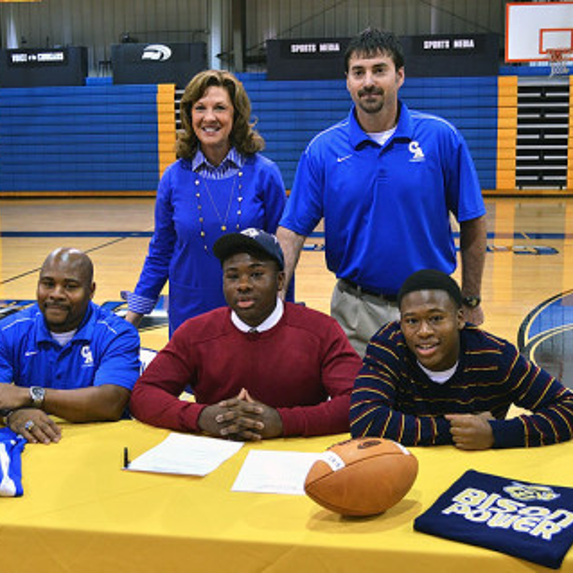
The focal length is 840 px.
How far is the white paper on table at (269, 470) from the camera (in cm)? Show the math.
Edges: (231, 489), (319, 453)
Actual span ≈ 26.0 cm
Span in the image = √((319 − 231)² + (489 − 453)²) = 95 px
Distance = focal length × actual span / span in the image = 840 × 26.0 / 95 = 229.9 cm
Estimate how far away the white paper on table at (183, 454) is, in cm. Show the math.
Edges: (125, 468), (242, 443)
Actual span ≈ 34.6 cm
Span in the image = √((242 − 125)² + (468 − 443)²) = 120 px
Distance = focal length × actual span / span in the image = 840 × 34.6 / 120 = 242.2 cm
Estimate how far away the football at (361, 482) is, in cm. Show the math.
Edges: (305, 478), (416, 477)
Actual span ≈ 26.6 cm
Span in the image = √((416 − 305)² + (478 − 477)²) = 111 px
Distance = focal length × actual span / span in the image = 840 × 26.6 / 111 = 201.3 cm
